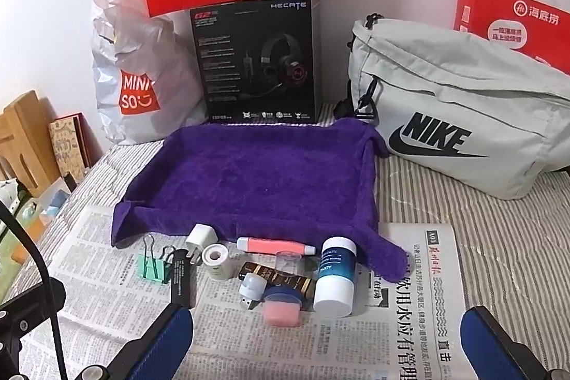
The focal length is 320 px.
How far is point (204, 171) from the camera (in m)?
0.461
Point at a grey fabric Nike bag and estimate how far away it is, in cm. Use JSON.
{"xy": [463, 105], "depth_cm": 37.0}
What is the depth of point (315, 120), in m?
0.555
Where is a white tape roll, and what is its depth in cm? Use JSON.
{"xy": [215, 255], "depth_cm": 32.1}
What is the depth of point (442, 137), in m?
0.396
